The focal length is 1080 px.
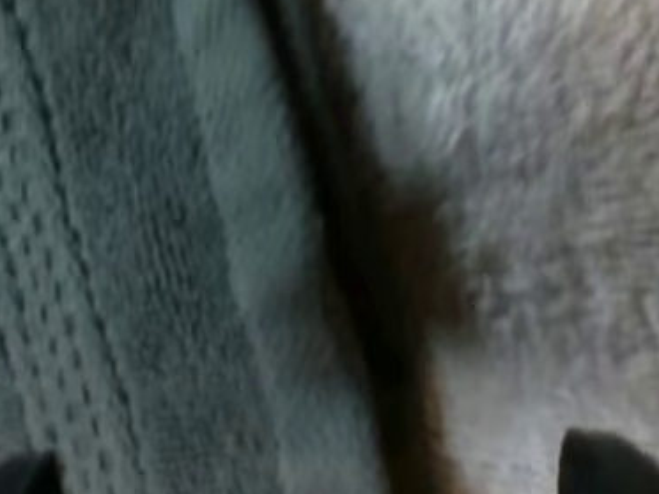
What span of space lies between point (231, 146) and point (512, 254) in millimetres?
46

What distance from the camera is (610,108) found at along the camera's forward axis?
13.7 centimetres

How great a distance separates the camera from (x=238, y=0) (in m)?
0.158

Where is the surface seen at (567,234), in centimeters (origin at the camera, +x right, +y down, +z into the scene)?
(3.1, -0.2, 14.2)

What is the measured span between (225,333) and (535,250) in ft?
0.173

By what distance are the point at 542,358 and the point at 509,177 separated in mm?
25

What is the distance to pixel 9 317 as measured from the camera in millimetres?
192

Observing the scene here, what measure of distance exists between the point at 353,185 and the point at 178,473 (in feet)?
0.197

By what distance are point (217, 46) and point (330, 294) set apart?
4.1 cm

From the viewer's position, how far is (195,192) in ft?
0.551

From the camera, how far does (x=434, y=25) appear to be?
14.7cm

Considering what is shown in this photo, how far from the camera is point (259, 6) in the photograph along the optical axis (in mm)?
157

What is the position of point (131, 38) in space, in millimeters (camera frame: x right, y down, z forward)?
(-31, -33, 168)

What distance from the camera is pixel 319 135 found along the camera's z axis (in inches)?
6.23

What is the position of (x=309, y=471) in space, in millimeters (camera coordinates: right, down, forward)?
(-3, 35, 168)

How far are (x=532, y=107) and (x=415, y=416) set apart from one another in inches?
1.91

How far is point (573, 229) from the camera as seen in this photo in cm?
14.1

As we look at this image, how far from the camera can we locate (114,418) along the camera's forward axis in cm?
18.5
